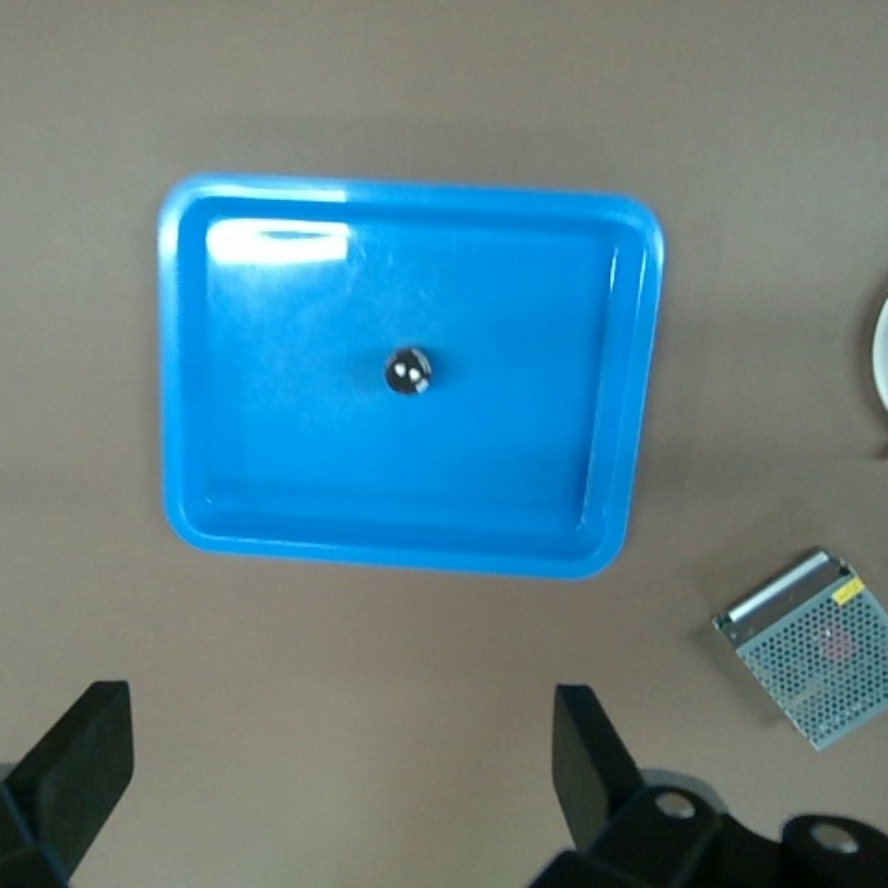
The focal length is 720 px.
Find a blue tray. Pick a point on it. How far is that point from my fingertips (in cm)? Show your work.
Where the fingertips would meet: pixel (341, 723), depth ~ 16.4 cm
Blue tray: pixel (300, 285), depth ~ 50.7 cm
Forward = object depth - fingertip depth = 50.7 - 16.4 = 34.3 cm
Right of the fingertips ~ -5.1 cm
Down from the fingertips ~ -18.0 cm
Distance = sqrt(forward**2 + right**2 + down**2) = sqrt(34.3**2 + (-5.1)**2 + (-18.0)**2) = 39.1 cm
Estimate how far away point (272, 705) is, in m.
0.591
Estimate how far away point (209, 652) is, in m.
0.582
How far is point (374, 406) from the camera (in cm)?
52.6
